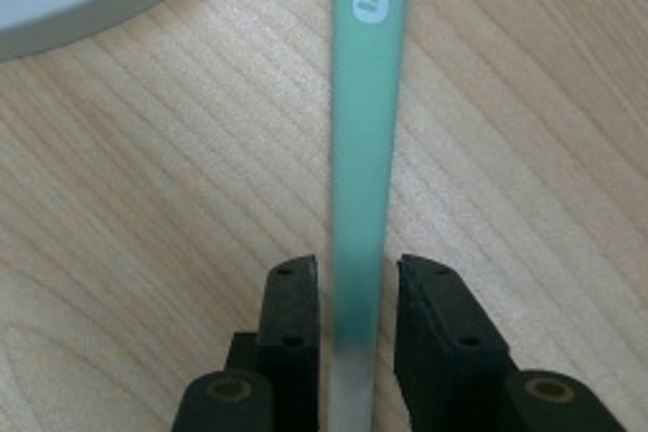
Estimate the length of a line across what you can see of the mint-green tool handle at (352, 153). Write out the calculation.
Actual size ≈ 1.2 cm
Edges: (331, 152), (390, 157)
Apparent size = √((390 − 331)² + (157 − 152)²) = 59 px
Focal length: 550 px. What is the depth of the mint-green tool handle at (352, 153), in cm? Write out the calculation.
Distance from the camera = focal length × actual size ÷ apparent size = 550 × 1.2 ÷ 59 = 11.2 cm
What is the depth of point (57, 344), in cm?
11.9
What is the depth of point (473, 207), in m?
0.119
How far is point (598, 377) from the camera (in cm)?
12.1
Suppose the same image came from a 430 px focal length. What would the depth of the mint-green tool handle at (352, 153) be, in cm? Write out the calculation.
Distance from the camera = focal length × actual size ÷ apparent size = 430 × 1.2 ÷ 59 = 8.7 cm
